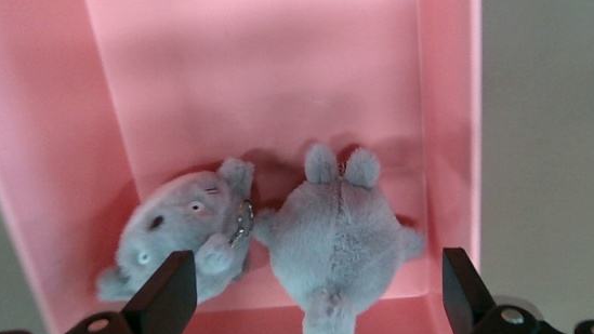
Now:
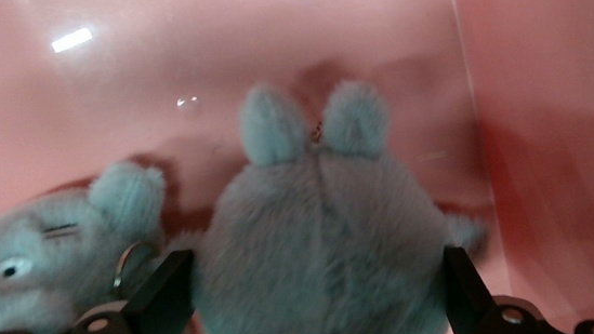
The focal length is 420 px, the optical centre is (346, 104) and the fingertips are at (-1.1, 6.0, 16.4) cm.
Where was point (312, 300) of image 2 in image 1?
[325, 249]
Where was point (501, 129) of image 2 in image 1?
[435, 185]
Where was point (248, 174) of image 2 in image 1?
[305, 186]
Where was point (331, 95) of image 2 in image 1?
[352, 154]
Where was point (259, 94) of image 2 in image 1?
[318, 148]
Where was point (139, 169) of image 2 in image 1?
[243, 162]
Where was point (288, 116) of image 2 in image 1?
[330, 161]
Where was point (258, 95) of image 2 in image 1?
[317, 149]
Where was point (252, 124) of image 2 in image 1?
[312, 162]
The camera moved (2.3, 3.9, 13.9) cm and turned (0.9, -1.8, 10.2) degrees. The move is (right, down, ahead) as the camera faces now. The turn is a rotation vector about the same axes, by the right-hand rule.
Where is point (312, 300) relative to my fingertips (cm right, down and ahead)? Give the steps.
Same point in image 1: (325, 249)
Lens distortion: small
Corrected for the turn = (325, 249) rotated by (-0.9, 1.8, -10.2) degrees = (365, 257)
Disparity in x = 365 − 312 = 53 px
Pixels from centre = 365 − 346 = 19 px
Depth = (focal length × move right − pixels from centre × move ahead) / disparity = (420 × 2.3 − 19 × 13.9) / 53 = (966 − 264.1) / 53 = 701.9 / 53 = 13.2 cm
Right of the camera = (x − centre x) × depth / focal length = (312 − 346) × 13.2 / 420 = -1.1 cm
Down from the camera = (y − centre y) × depth / focal length = (300 − 104) × 13.2 / 420 = 6.2 cm
From the fingertips = (right, down, depth) − fingertips = (-1.1, 6.2, 13.2) − (-1.1, 6.0, 16.4) = (0.0, 0.2, -3.2) cm
Is that point where the fingertips would close? maybe
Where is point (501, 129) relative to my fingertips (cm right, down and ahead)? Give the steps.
Same point in image 1: (435, 185)
Lens distortion: small
Corrected for the turn = (435, 185) rotated by (-0.9, 1.8, -10.2) degrees = (463, 174)
Disparity in y = 174 − 129 = 45 px
Pixels from centre = 174 − 104 = 70 px
Depth = (focal length × move down − pixels from centre × move ahead) / disparity = (420 × 3.9 − 70 × 13.9) / 45 = (1638 − 973) / 45 = 665 / 45 = 14.8 cm
Right of the camera = (x − centre x) × depth / focal length = (501 − 346) × 14.8 / 420 = 5.5 cm
Down from the camera = (y − centre y) × depth / focal length = (129 − 104) × 14.8 / 420 = 0.9 cm
From the fingertips = (right, down, depth) − fingertips = (5.5, 0.9, 14.8) − (-1.1, 6.0, 16.4) = (6.6, -5.1, -1.6) cm
Is that point where the fingertips would close? no
